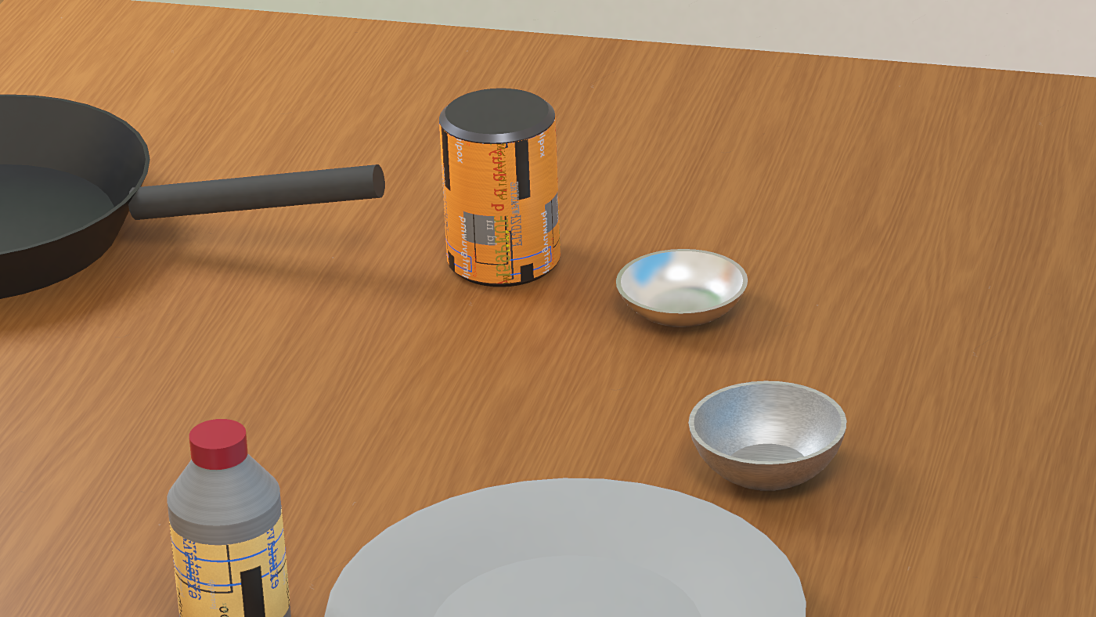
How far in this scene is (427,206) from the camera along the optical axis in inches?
85.82

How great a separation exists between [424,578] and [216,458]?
156 millimetres

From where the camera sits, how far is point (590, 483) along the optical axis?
6.030ft

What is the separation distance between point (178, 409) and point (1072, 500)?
53.9 centimetres

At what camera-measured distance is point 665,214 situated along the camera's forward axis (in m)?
2.158

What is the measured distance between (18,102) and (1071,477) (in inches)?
31.82

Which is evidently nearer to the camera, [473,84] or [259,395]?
[259,395]

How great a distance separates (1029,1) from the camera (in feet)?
13.219

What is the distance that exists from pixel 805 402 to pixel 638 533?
150 mm

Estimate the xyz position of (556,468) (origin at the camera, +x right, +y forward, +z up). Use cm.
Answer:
(0.5, 188.9, -9.4)

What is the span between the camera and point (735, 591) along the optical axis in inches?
69.12

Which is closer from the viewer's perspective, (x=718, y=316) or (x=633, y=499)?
(x=633, y=499)

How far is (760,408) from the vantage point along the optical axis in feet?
6.243

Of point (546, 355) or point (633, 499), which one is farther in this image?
point (546, 355)

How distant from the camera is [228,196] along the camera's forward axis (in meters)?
2.094

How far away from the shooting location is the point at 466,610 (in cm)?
176.1

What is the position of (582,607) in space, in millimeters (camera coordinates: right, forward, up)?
(19, 1759, -163)
